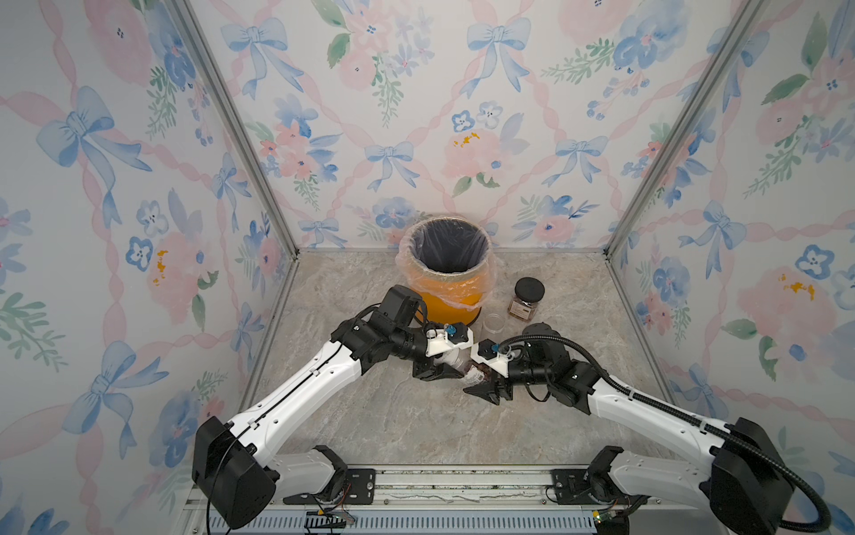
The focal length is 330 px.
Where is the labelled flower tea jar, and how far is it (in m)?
(529, 289), 0.992 m
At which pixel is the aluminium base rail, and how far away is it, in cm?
(533, 499), 74.7 cm
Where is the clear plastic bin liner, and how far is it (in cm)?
(436, 256), 102.9 cm
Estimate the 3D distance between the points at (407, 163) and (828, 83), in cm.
87.8
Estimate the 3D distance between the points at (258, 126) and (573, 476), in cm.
119.6
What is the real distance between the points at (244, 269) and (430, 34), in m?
0.787
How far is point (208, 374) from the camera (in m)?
0.804
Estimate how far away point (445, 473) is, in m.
0.788
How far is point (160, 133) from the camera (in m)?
0.656
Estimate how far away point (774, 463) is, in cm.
39.6
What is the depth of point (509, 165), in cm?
101.5
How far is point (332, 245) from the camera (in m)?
1.257
